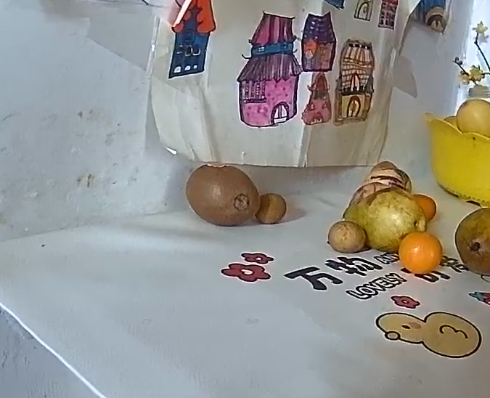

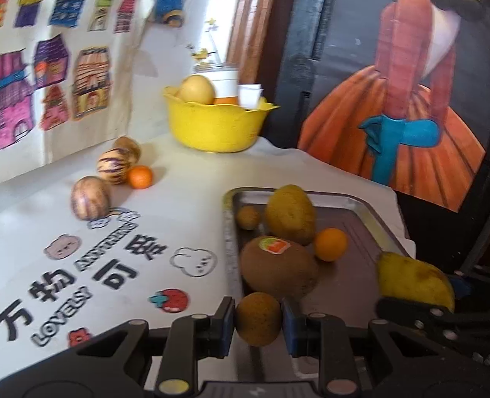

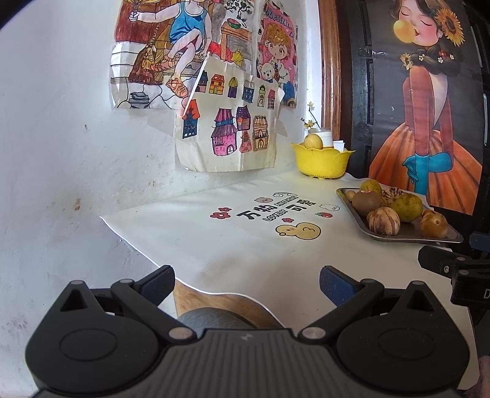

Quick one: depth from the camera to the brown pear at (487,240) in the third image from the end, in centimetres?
It's about 38 cm away.
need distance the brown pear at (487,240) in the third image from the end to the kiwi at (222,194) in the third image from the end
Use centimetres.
The distance is about 21 cm.
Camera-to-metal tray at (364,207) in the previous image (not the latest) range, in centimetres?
Roughly 37 cm.
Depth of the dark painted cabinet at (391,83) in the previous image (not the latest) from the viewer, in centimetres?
Roughly 70 cm.
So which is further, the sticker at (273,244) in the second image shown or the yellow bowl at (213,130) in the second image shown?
The yellow bowl sits farther back.
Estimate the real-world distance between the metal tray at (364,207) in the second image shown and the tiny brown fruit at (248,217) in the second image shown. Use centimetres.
About 18 cm, straight-line.
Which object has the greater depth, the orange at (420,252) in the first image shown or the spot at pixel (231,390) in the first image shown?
The more distant is the orange at (420,252) in the first image shown.
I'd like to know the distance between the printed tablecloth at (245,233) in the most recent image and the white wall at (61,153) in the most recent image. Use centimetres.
Best guess: 30 cm.
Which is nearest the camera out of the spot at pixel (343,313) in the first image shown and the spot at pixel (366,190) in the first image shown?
Pretty sure it's the spot at pixel (343,313) in the first image shown.
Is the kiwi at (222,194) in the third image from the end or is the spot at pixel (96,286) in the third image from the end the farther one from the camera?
That would be the kiwi at (222,194) in the third image from the end.
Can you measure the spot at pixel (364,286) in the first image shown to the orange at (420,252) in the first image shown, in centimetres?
Just about 6 cm.
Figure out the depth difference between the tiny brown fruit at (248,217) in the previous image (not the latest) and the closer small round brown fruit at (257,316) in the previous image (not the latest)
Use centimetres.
About 18 cm further away.
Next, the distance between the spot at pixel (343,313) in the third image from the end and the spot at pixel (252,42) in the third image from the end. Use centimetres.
About 28 cm, straight-line.
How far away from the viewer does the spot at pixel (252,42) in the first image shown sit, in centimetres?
Approximately 49 cm.
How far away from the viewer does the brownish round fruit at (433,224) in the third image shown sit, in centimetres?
26 cm, roughly.
